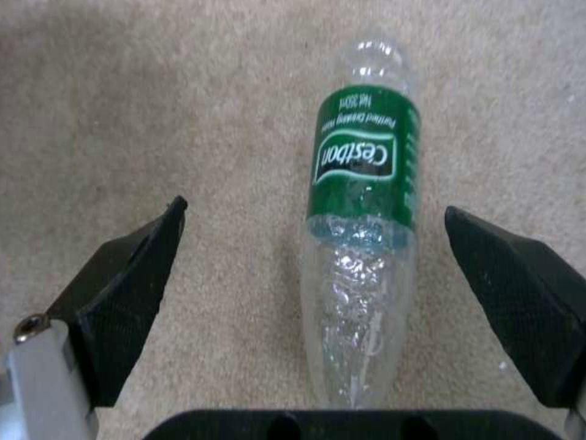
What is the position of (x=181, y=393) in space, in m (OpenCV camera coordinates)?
(-0.056, 0.066, 0.151)

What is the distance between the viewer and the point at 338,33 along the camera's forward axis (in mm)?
203

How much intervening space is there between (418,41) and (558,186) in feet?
0.339

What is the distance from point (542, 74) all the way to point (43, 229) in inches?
12.32

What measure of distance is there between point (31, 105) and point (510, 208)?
31.0 cm

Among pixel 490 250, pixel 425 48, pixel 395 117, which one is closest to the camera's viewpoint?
pixel 490 250

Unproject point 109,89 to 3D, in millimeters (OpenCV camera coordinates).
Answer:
(-127, -67, 205)

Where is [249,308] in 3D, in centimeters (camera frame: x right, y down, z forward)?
(-2.4, 3.7, 16.6)

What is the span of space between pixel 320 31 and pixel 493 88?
0.112 metres

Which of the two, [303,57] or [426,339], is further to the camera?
[303,57]

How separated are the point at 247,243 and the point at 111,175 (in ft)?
0.310

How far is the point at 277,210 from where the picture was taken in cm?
17.5

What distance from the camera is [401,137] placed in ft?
0.471

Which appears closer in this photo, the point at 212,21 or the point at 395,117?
the point at 395,117

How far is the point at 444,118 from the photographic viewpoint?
17.8cm

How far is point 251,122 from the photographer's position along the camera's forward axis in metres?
0.189

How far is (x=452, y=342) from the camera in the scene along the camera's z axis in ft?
0.475

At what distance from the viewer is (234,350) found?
161 mm

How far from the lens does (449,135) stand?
17.4cm

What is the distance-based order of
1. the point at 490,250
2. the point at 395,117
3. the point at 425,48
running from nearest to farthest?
1. the point at 490,250
2. the point at 395,117
3. the point at 425,48

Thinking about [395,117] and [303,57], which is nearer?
[395,117]

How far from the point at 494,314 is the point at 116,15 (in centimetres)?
27.6

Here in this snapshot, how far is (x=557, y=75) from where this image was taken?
0.590 ft
